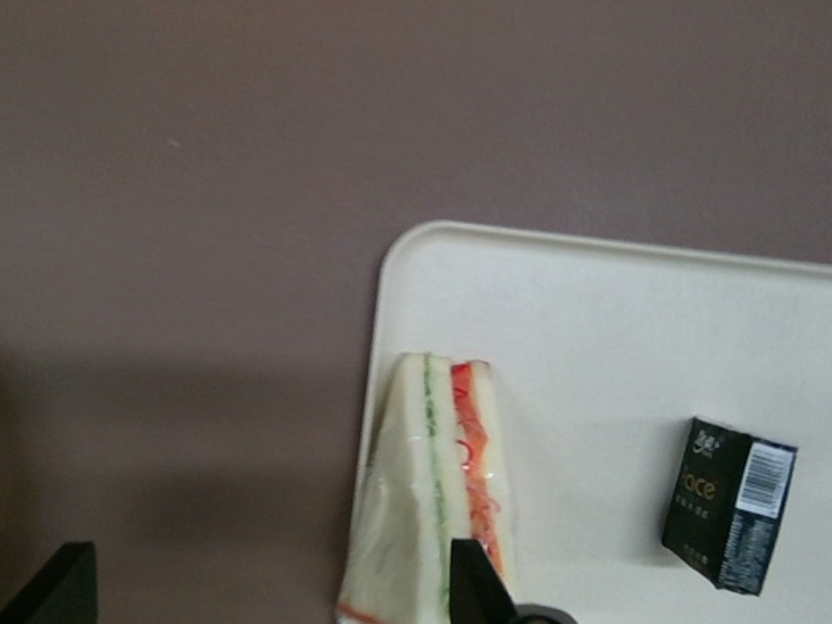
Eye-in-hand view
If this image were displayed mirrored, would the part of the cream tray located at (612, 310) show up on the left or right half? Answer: left
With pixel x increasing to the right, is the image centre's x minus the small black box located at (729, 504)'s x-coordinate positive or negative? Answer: negative
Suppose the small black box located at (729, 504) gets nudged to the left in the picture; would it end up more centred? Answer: yes
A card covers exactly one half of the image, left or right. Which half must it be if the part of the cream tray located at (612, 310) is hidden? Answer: right
